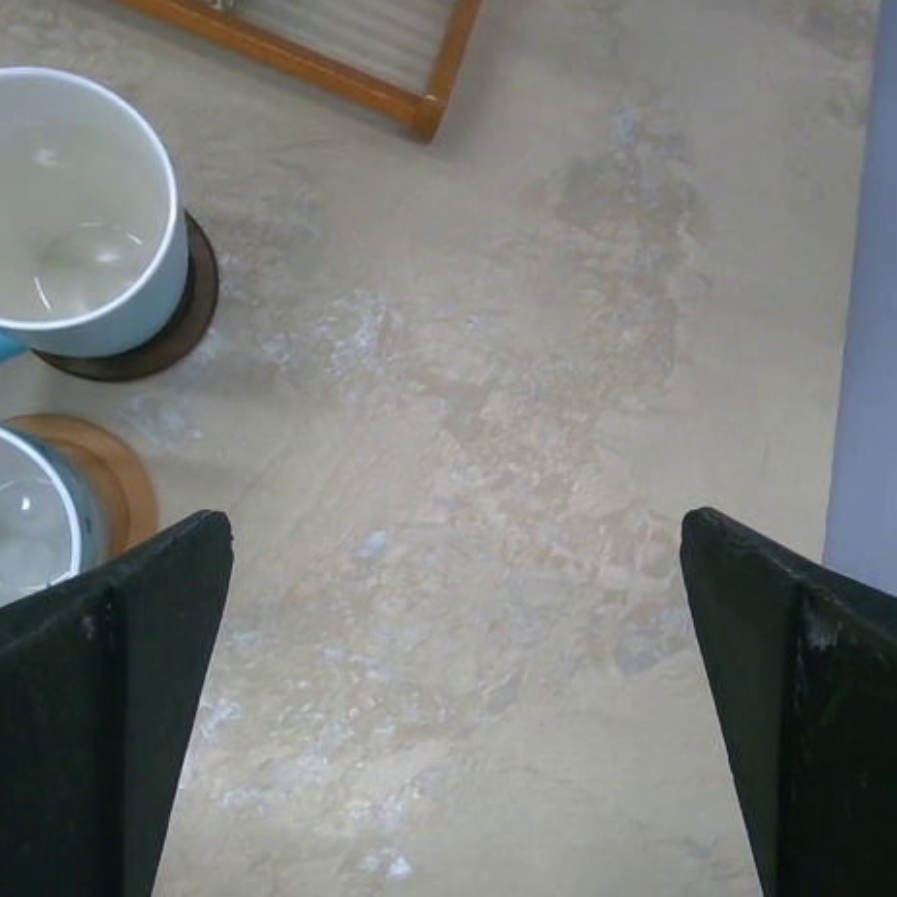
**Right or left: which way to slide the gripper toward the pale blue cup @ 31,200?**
left

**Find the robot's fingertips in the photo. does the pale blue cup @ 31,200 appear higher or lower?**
higher

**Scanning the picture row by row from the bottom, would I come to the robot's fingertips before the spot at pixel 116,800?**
no

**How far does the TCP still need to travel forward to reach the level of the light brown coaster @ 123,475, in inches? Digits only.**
4.4

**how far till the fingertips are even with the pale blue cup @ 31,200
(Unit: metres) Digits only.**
0.170

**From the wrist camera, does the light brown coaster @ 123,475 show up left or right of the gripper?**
left

